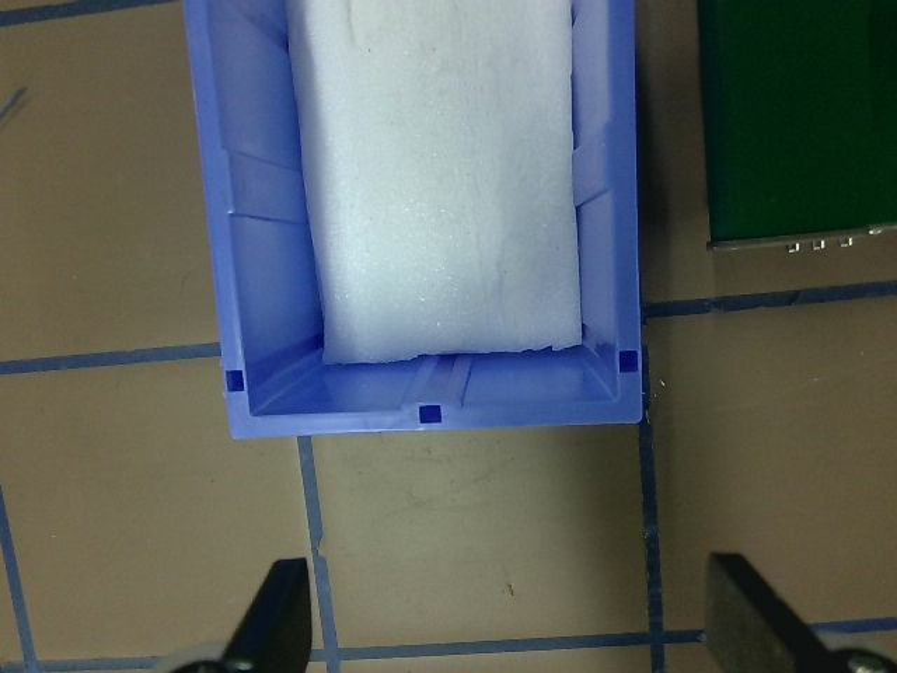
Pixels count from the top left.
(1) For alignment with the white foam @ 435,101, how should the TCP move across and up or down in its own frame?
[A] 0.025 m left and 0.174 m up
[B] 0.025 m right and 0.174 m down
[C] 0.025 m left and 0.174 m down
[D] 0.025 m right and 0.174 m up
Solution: A
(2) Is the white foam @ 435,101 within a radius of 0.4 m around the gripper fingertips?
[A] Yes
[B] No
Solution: A
